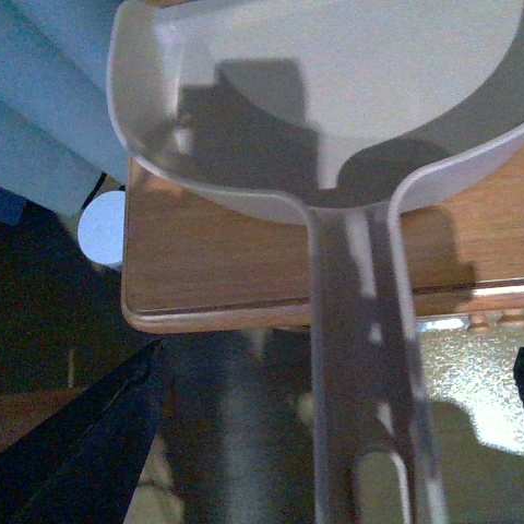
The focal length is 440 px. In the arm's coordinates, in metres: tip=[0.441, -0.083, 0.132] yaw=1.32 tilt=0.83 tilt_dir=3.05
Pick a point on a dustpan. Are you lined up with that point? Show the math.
Dustpan: at (335, 88)
Where the gripper would land if lowered straight down: (346, 368)
Offset right in the image ≈ -0.006 m
Offset up in the image ≈ 0.150 m
Image right, in the arm's axes = (cos(yaw), sin(yaw)) = (cos(1.32), sin(1.32)) = (0.248, 0.969)
Image up, in the arm's axes = (-sin(yaw), cos(yaw)) = (-0.969, 0.248)
Move = offset right × image right + offset up × image up = -0.006 × (0.248, 0.969) + 0.150 × (-0.969, 0.248) = (-0.147, 0.031) m
Goal = tip + move = (0.441, -0.083) + (-0.147, 0.031) = (0.294, -0.052) m
Length of the move = √((-0.147)² + 0.031²) = 0.150 m
Lined up (within 0.02 m)? 0.150 ≥ 0.02, so no
